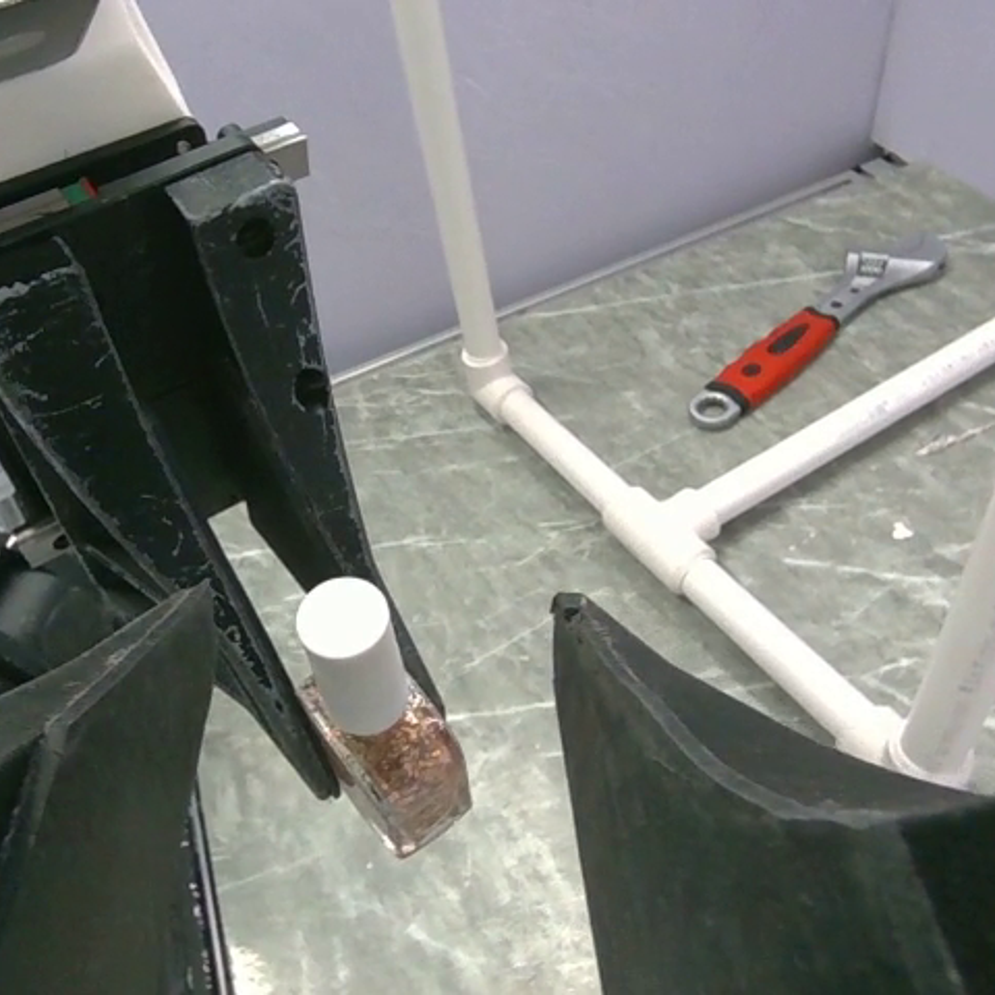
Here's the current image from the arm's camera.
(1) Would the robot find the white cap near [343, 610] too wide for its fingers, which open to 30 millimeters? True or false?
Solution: false
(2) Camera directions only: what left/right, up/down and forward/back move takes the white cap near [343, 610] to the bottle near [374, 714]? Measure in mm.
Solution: right: 5 millimeters, down: 20 millimeters and forward: 11 millimeters
